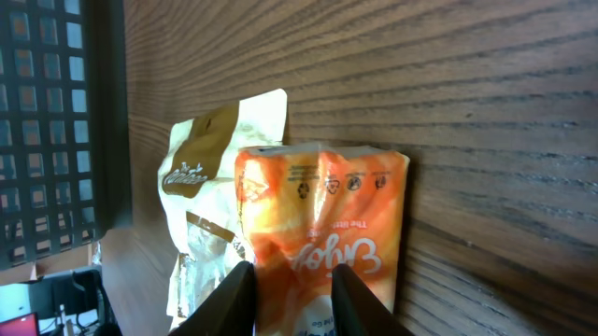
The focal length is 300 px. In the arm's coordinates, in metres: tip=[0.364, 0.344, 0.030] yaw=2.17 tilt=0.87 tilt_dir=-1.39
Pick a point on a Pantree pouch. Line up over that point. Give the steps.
Pantree pouch: at (320, 194)
Spot straight below the gripper: (295, 278)
Gap right in the image ~ 0.009 m
Gap up in the image ~ 0.027 m
Image right, in the arm's axes = (cos(yaw), sin(yaw)) = (cos(2.17), sin(2.17)) = (-0.564, 0.826)
Image up, in the arm's axes = (-sin(yaw), cos(yaw)) = (-0.826, -0.564)
Move = gap right * image right + gap up * image up = 0.009 * (-0.564, 0.826) + 0.027 * (-0.826, -0.564) = (-0.027, -0.008) m
Target = tip + move = (0.364, 0.344) + (-0.027, -0.008) = (0.337, 0.336) m
Distance to move = sqrt((-0.027)**2 + (-0.008)**2) = 0.028 m
Lined up to begin with (within 0.02 m)? 0.028 >= 0.02, so no
